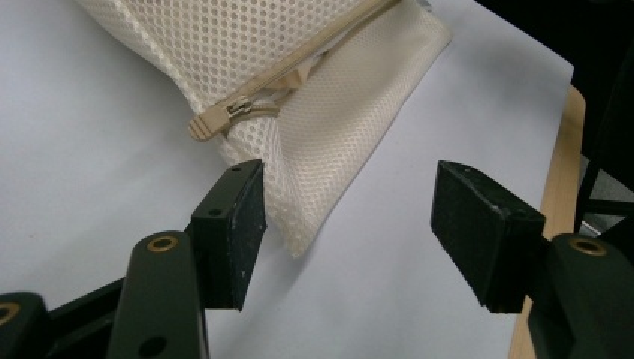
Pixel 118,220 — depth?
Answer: About 0.15 m
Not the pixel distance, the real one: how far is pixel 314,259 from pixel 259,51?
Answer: About 0.10 m
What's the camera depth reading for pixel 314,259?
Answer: About 0.17 m
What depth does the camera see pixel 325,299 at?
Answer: About 0.16 m
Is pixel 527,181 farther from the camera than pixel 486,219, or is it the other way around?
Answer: Pixel 527,181
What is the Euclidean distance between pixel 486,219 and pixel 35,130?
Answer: About 0.20 m
